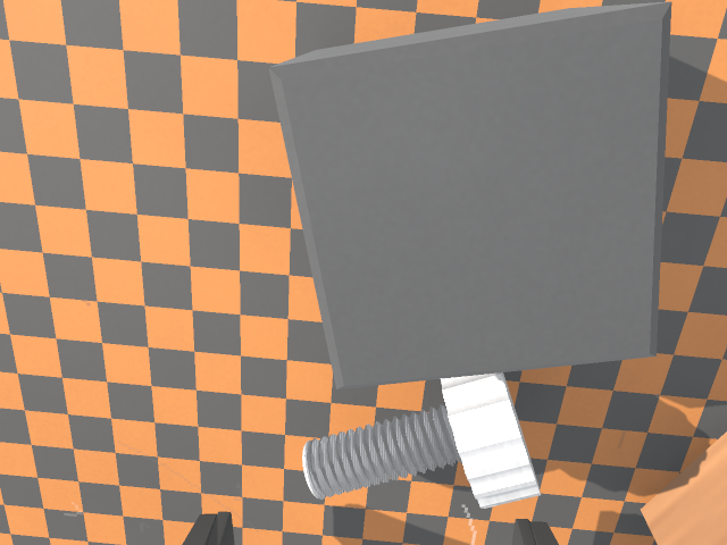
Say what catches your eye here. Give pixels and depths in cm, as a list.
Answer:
- block (484, 192): 5.5 cm
- bolt (433, 445): 9.1 cm

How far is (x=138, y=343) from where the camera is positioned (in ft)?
0.34

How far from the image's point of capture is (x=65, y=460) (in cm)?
11.7

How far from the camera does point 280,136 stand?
0.291 feet

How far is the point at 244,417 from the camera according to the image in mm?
110

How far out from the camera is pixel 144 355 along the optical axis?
10.6 cm

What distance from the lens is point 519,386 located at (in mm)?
104

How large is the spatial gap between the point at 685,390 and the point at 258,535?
8.8 cm

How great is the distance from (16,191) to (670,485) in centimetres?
12.6

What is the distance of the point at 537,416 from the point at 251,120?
0.234ft

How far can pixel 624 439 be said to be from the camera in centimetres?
10.7

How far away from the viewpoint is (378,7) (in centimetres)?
8.1

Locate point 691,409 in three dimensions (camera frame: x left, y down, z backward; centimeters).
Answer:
(-5.9, 2.4, -10.4)

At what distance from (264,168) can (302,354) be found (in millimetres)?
34

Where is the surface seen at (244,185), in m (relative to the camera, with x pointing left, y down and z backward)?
(0.019, -0.014, -0.092)
